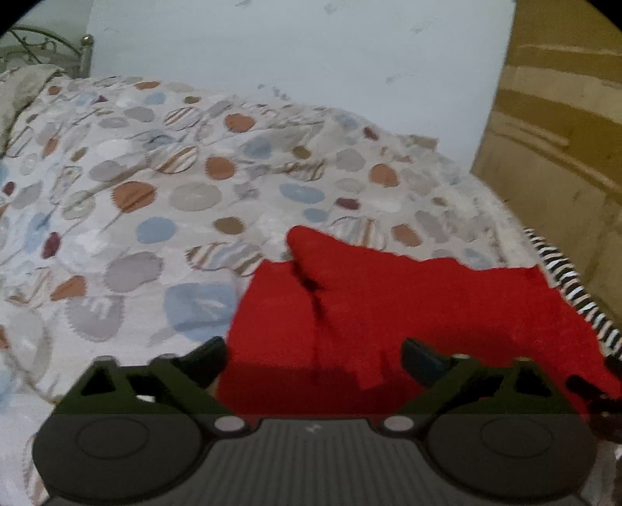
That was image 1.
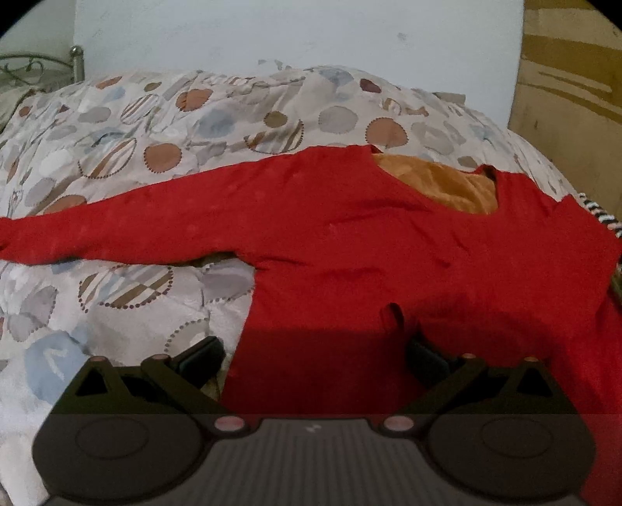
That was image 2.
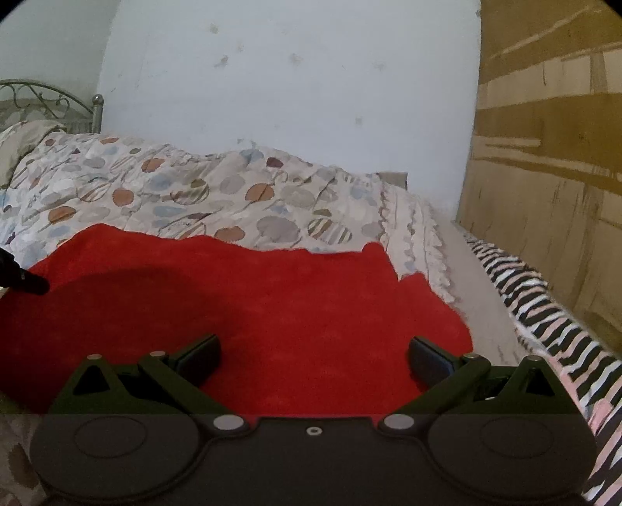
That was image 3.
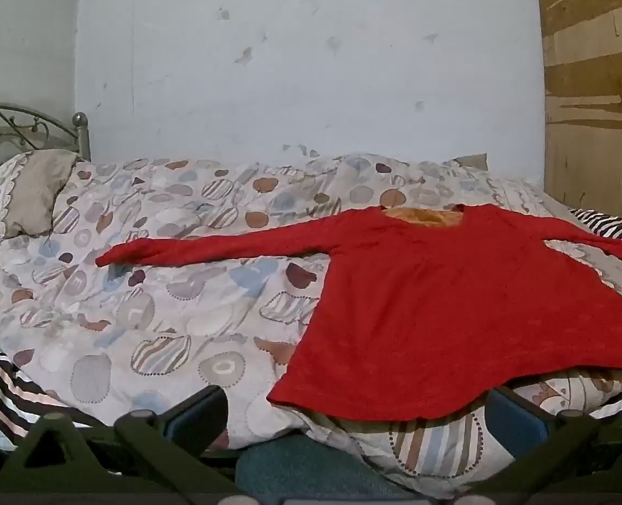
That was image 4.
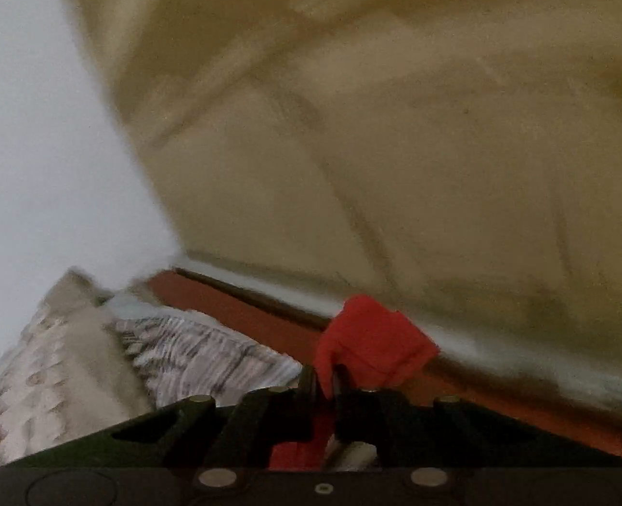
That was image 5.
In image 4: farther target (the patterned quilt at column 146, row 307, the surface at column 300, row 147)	The surface at column 300, row 147
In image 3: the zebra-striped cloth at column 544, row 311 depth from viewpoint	38.7 cm
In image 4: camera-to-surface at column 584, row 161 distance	130.1 cm
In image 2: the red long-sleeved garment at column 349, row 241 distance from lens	19.8 cm
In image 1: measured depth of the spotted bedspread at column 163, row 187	36.0 cm
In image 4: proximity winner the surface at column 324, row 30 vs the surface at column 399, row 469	The surface at column 399, row 469
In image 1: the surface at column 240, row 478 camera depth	4.1 cm
